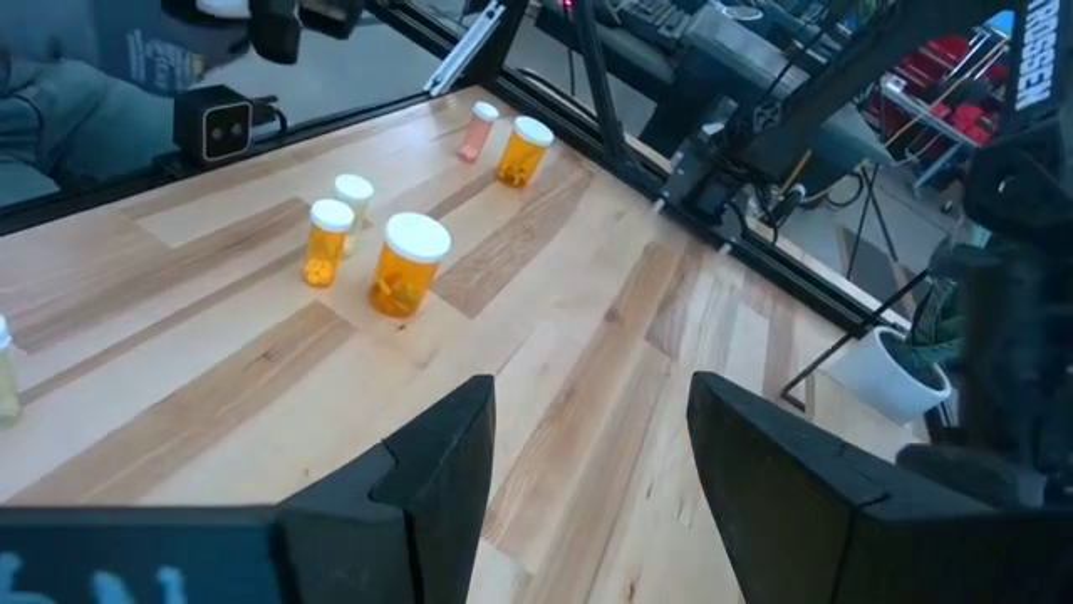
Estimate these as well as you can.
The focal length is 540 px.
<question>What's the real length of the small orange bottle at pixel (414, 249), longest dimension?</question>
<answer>7.9 cm.</answer>
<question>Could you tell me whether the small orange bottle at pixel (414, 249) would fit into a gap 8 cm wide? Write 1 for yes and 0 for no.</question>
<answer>1</answer>
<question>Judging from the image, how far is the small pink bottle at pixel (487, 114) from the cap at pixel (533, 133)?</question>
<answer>About 5.5 cm, straight-line.</answer>
